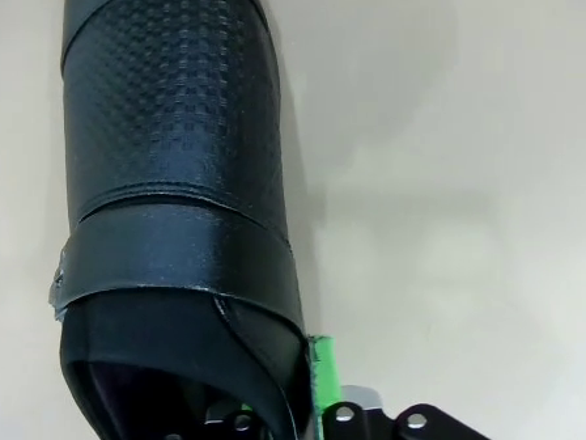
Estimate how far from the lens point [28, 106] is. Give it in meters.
0.197 meters.
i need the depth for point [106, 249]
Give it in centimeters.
10.5 centimeters.
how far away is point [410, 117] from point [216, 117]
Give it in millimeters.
92 millimeters.
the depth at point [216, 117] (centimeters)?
12.5 centimeters.
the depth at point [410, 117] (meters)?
0.186 meters.
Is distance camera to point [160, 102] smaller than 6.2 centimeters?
No.
